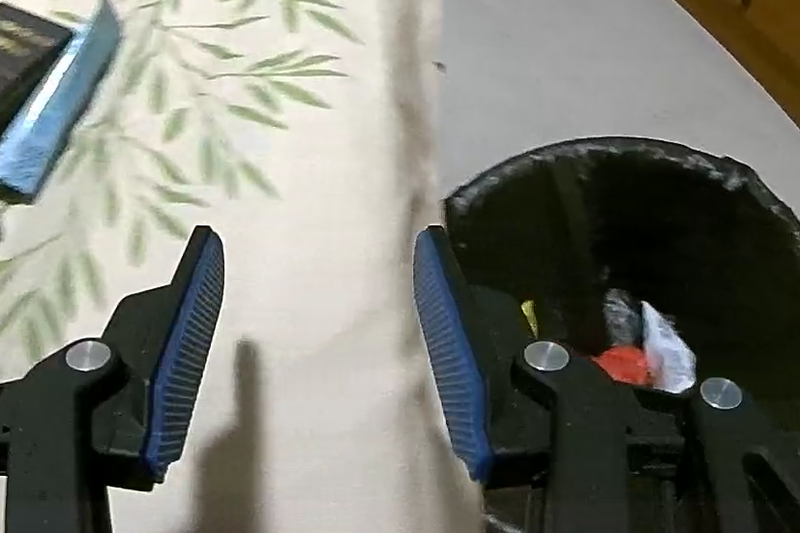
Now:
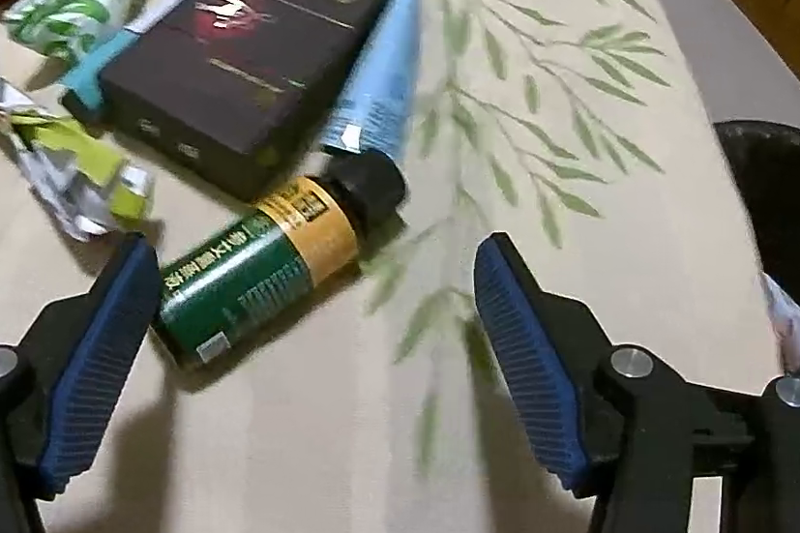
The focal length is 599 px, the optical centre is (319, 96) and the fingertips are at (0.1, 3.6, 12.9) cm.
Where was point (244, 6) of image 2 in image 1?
out of view
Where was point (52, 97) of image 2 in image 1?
out of view
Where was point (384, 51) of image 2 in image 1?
[43, 96]
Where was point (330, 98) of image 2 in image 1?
out of view
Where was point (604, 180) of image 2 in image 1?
[206, 203]
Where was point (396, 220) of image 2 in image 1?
out of view
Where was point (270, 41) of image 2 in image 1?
out of view
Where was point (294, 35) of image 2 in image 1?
out of view
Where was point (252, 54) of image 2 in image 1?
out of view
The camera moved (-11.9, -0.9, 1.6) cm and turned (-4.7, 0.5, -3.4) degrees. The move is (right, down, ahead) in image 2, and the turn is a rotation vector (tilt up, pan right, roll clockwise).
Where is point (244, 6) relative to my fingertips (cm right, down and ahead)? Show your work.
Match in image 1: out of view, so can't triangulate
Depth by eye: about 18.2 cm
Right of the camera = (x - centre x) * depth / focal length = (244 - 319) * 18.2 / 599 = -2.3 cm
Down from the camera = (y - centre y) * depth / focal length = (6 - 96) * 18.2 / 599 = -2.7 cm
From the fingertips = (right, down, depth) - fingertips = (-2.3, -2.7, 18.2) - (0.1, 3.6, 12.9) = (-2.4, -6.3, 5.3) cm
Would the fingertips close on that exact spot? no
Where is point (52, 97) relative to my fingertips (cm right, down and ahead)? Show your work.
Match in image 1: out of view, so can't triangulate
Depth by eye: about 18.3 cm
Right of the camera: about -8.8 cm
Down from the camera: about 0.0 cm
From the fingertips = (right, down, depth) - fingertips = (-8.8, 0.0, 18.3) - (0.1, 3.6, 12.9) = (-8.9, -3.6, 5.4) cm
Would the fingertips close on that exact spot? no
